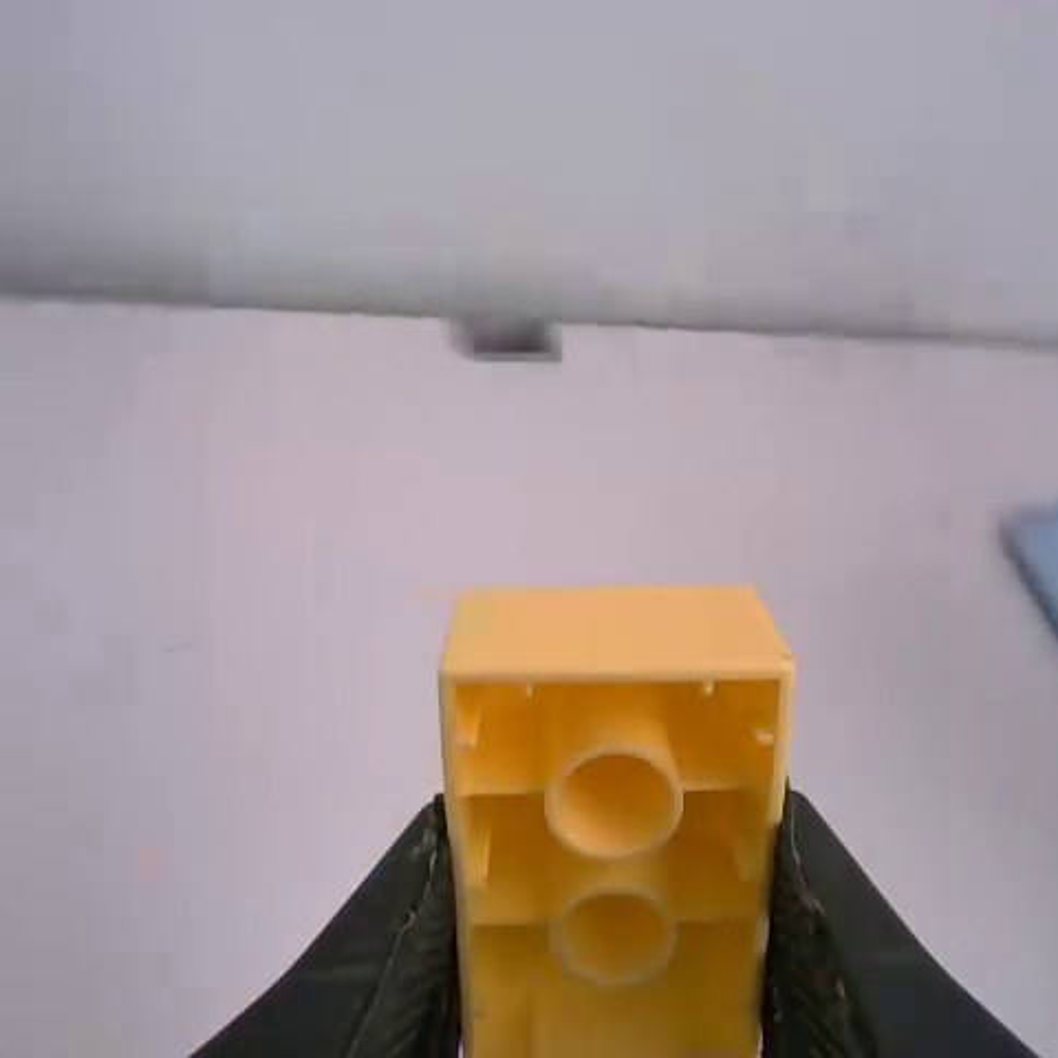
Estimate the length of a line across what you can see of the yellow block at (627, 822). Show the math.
True span: about 3.2 cm
Endpoints: (448, 822), (781, 822)
Span in pixels = 781 - 448 = 333 px
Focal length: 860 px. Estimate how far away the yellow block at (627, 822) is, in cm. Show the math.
Distance from the camera = focal length * true span / span in pixels = 860 * 3.2 / 333 = 8.3 cm
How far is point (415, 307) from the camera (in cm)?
50.2
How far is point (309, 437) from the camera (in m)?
0.406
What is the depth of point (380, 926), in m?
0.066
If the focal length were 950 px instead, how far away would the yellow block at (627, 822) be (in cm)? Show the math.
Distance from the camera = focal length * true span / span in pixels = 950 * 3.2 / 333 = 9.1 cm
